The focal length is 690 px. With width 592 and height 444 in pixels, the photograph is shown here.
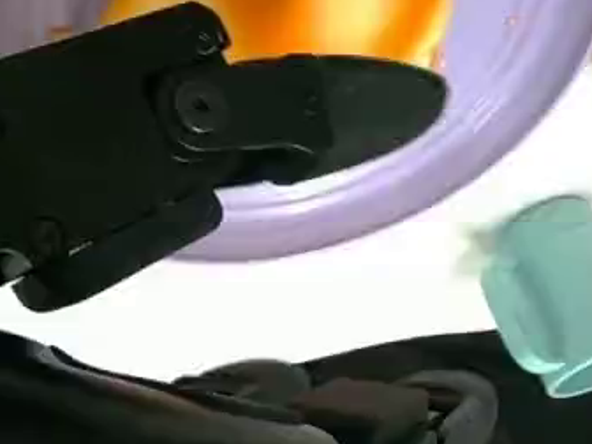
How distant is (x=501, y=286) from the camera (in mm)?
371

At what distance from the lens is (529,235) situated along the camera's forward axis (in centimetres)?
37.8

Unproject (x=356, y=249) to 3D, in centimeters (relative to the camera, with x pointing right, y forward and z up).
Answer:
(3.3, 37.5, -1.5)

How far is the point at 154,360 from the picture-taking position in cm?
42.1

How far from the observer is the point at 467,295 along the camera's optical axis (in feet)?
1.538

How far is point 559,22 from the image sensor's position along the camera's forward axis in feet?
0.790

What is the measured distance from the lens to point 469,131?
0.283 meters

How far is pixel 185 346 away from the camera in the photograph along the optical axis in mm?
415

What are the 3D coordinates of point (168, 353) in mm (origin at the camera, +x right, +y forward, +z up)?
(-76, 416, -79)

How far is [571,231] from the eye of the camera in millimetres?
372

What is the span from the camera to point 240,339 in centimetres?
42.5

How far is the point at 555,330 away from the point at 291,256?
152mm

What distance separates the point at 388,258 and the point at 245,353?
12.0 cm

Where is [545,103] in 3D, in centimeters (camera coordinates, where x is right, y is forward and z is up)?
(9.6, 26.4, 4.6)
